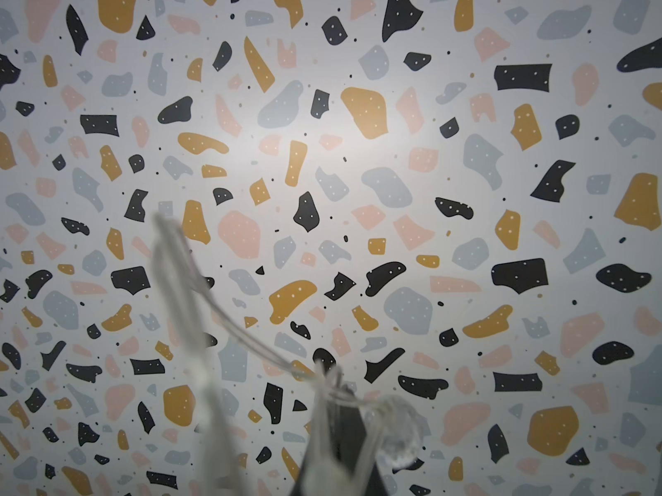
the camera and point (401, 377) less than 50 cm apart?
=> yes
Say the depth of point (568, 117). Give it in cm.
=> roughly 27.8 cm
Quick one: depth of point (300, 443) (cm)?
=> roughly 39.9 cm
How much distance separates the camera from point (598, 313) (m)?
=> roughly 0.305 m
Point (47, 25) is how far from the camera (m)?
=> roughly 0.352 m
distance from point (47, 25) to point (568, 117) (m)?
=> roughly 0.614 m
